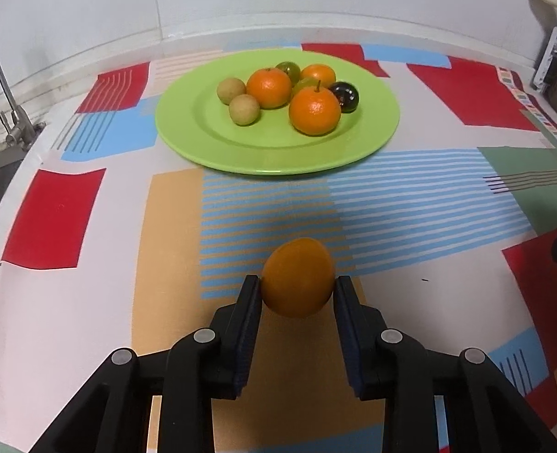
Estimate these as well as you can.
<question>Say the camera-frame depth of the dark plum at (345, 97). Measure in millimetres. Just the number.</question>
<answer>216</answer>
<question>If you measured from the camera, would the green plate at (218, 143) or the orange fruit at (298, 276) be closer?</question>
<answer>orange fruit</answer>
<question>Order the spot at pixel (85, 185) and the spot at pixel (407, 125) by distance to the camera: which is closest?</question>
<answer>spot at pixel (85, 185)</answer>
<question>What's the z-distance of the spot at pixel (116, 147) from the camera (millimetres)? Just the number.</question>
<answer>221</answer>
